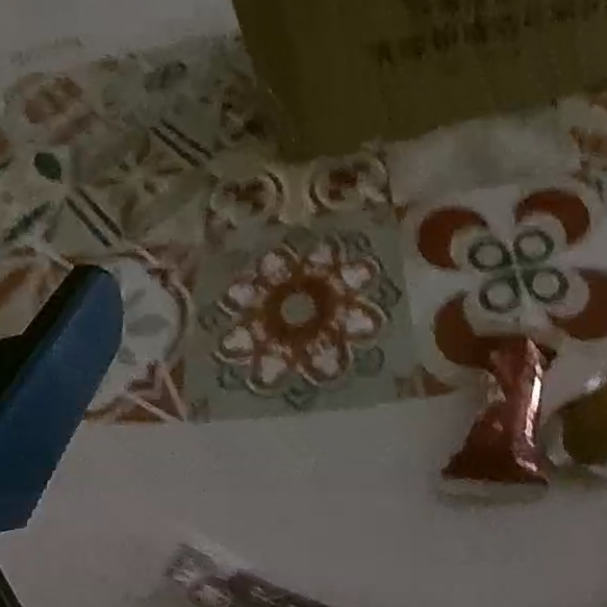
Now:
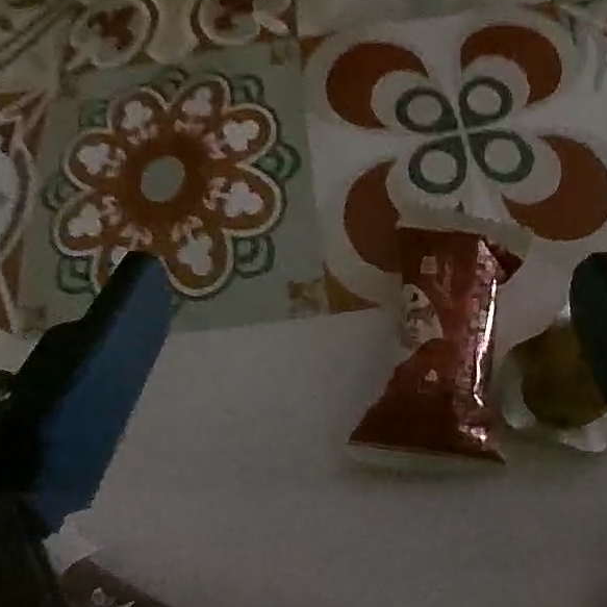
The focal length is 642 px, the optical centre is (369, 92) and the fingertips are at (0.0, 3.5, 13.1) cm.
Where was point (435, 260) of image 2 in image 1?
[499, 353]
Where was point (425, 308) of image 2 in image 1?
[493, 383]
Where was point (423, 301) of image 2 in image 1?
[491, 379]
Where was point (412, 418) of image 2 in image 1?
[484, 455]
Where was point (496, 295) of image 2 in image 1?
[541, 375]
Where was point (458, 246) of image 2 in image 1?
[515, 343]
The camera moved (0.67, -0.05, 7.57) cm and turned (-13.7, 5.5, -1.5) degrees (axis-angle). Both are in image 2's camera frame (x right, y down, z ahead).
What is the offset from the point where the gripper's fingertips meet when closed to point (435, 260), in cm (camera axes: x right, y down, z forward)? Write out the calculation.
Match in image 1: (499, 353)
Lens distortion: too large to triangulate
Depth by eye ≈ 14.4 cm
Right of the camera = (x - centre x) * depth / focal length = (435 - 369) * 14.4 / 642 = 1.5 cm
Down from the camera = (y - centre y) * depth / focal length = (260 - 92) * 14.4 / 642 = 3.8 cm
Offset = (right, down, depth) - fingertips = (1.5, 3.8, 14.4) - (0.0, 3.5, 13.1) = (1.5, 0.3, 1.3) cm
If I closed now, would that point be between the fingertips? maybe
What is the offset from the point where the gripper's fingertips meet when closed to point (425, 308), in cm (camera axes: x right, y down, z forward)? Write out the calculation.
Match in image 1: (493, 383)
Lens distortion: too large to triangulate
Depth by eye ≈ 13.6 cm
Right of the camera ≈ 1.2 cm
Down from the camera ≈ 4.8 cm
Offset = (right, down, depth) - fingertips = (1.2, 4.8, 13.6) - (0.0, 3.5, 13.1) = (1.2, 1.3, 0.5) cm
If I closed now, would that point be between the fingertips? maybe
